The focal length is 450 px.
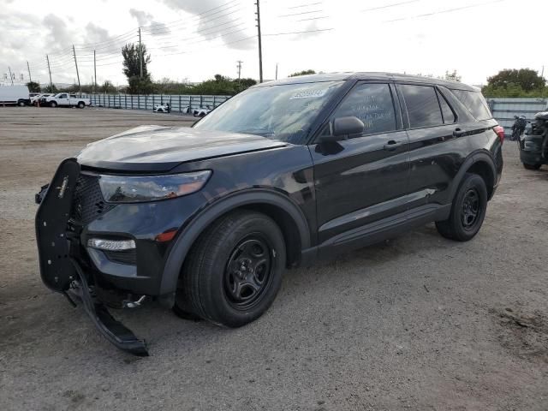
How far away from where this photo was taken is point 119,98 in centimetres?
5922

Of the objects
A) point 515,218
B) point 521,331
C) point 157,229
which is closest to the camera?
point 157,229

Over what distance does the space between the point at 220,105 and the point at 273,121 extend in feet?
3.72

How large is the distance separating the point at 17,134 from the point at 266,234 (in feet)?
55.8

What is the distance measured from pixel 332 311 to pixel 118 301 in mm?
1536

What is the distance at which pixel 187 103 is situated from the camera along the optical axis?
142 feet

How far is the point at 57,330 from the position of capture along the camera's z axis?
2977 millimetres

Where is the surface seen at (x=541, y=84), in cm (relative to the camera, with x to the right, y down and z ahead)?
(2357, -1067, 3931)

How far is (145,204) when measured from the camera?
255 cm

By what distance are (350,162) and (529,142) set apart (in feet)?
25.5

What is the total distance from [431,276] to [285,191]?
180cm

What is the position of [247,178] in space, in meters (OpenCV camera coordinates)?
(-0.17, -0.17, 2.86)

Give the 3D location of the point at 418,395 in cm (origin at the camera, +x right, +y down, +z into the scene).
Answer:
(78, 103, 241)

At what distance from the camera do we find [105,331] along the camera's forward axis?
2525 mm

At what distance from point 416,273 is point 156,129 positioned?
2639 mm

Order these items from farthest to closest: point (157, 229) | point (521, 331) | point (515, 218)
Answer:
point (515, 218) > point (521, 331) > point (157, 229)

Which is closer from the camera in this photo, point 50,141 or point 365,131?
point 365,131

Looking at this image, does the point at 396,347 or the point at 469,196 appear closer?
the point at 396,347

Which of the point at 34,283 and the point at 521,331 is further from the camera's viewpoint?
the point at 34,283

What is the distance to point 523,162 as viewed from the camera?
9953 mm

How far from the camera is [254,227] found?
2920 mm

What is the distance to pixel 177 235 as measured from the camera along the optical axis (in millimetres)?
2578

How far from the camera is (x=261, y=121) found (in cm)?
364
